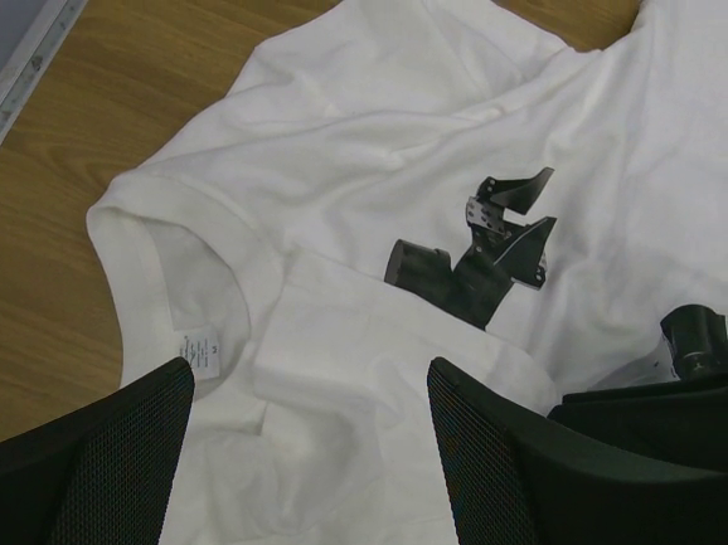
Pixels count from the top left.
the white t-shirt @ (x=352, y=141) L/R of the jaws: Right.
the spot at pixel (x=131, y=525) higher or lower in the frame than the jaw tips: Lower.
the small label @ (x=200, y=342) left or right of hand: Left.
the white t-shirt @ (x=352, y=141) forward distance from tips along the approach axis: 0.19 m.
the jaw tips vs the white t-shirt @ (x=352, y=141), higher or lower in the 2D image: Lower.
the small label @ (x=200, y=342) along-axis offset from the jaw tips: 0.08 m.
